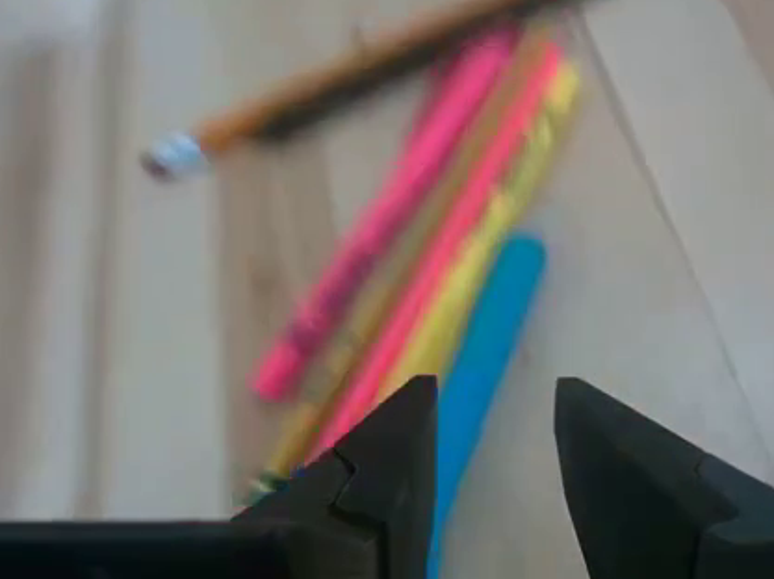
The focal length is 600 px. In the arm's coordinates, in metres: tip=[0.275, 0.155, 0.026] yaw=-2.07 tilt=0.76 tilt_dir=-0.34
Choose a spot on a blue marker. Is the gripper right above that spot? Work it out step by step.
Blue marker: pixel (479, 370)
Going straight down, the gripper lands at: (507, 437)
Gap right in the image ≈ -0.007 m
Gap up in the image ≈ 0.015 m
Image right, in the arm's axes = (cos(yaw), sin(yaw)) = (cos(-2.07), sin(-2.07)) = (-0.479, -0.878)
Image up, in the arm's axes = (-sin(yaw), cos(yaw)) = (0.878, -0.479)
Move = gap right × image right + gap up × image up = -0.007 × (-0.479, -0.878) + 0.015 × (0.878, -0.479) = (0.017, -0.001) m
Target = tip + move = (0.275, 0.155) + (0.017, -0.001) = (0.292, 0.154) m
Length of the move = √(0.017² + (-0.001)²) = 0.017 m
Lined up (within 0.02 m)? 0.017 < 0.02, so yes
